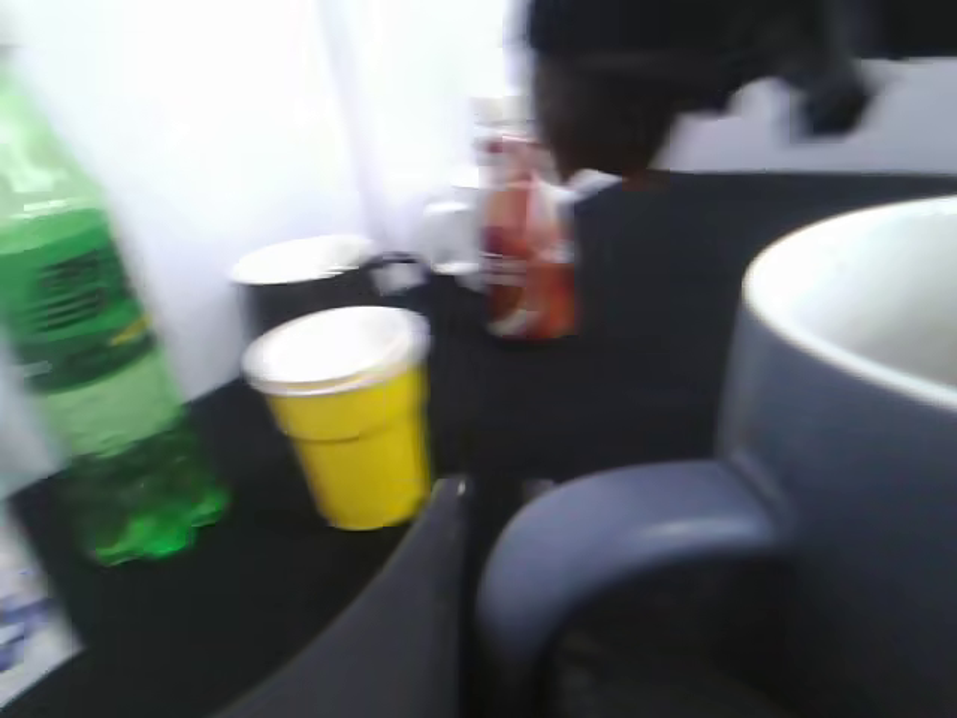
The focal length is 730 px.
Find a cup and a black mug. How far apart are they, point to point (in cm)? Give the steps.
Cup: pixel (337, 373), depth ~ 29.8 cm
Black mug: pixel (290, 280), depth ~ 41.1 cm
Difference across the image ~ 6.6 cm
Depth difference = 41.1 - 29.8 = 11.3 cm
Straight-line distance = sqrt(difference across the image**2 + depth difference**2) = sqrt(6.6**2 + 11.3**2) = 13.1 cm
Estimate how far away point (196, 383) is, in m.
0.485
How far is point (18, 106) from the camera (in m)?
0.281
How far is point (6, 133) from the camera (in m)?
0.275
